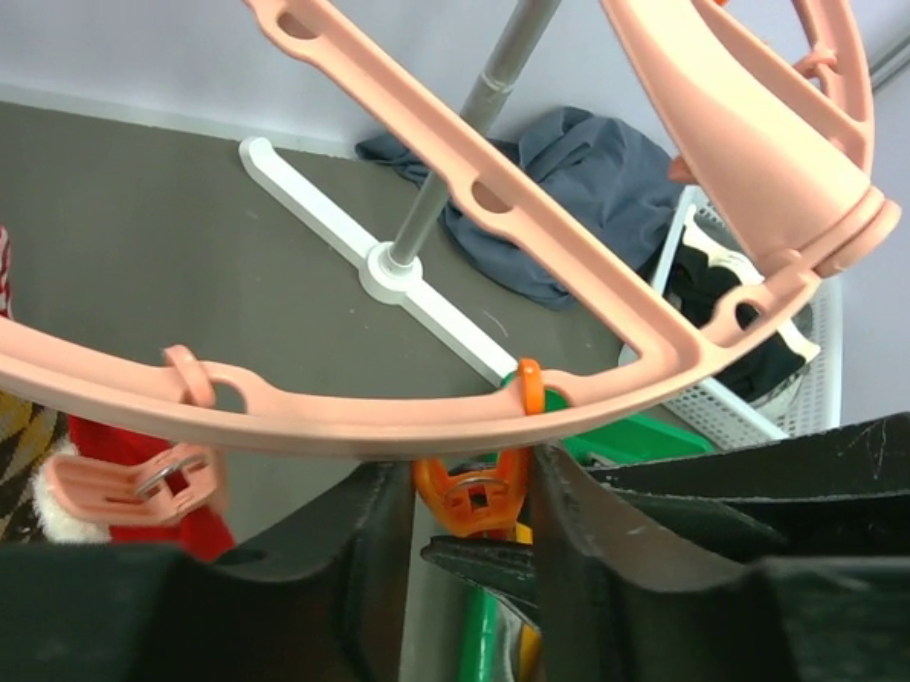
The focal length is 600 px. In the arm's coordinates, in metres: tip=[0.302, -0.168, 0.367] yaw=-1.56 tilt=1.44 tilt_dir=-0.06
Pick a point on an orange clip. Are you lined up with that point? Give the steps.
Orange clip: pixel (475, 502)
Going straight down, the gripper lands at: (471, 443)
Error right in the image ≈ 0.004 m
Error up in the image ≈ -0.013 m
Image right, in the arm's axes = (cos(yaw), sin(yaw)) = (cos(-1.56), sin(-1.56)) = (0.011, -1.000)
Image up, in the arm's axes = (-sin(yaw), cos(yaw)) = (1.000, 0.011)
Move = error right · image right + error up · image up = 0.004 · (0.011, -1.000) + (-0.013) · (1.000, 0.011) = (-0.013, -0.004) m
Target = tip + move = (0.302, -0.168) + (-0.013, -0.004) = (0.289, -0.172) m
Length of the move = √((-0.013)² + (-0.004)²) = 0.014 m
Lined up (within 0.02 m)? 0.014 < 0.02, so yes
